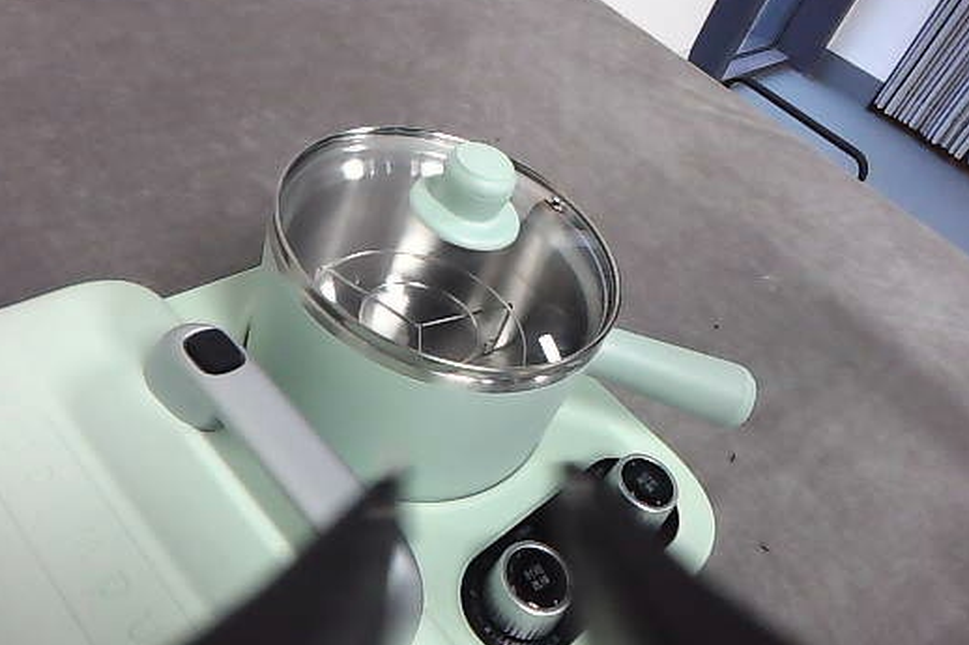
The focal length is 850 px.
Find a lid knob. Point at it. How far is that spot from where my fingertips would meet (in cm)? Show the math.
Where the fingertips would meet: at (490, 490), depth ≈ 12.3 cm
Lid knob: at (462, 202), depth ≈ 34.3 cm
Ahead = object depth − fingertip depth = 34.3 − 12.3 = 22.0 cm
Right of the fingertips ≈ -0.9 cm
Down from the fingertips ≈ -6.4 cm
Distance = √(ahead² + right² + down²) = √(22.0² + (-0.9)² + (-6.4)²) = 22.9 cm
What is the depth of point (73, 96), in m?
0.59
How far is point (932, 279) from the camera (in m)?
0.81
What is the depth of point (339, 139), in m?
0.40
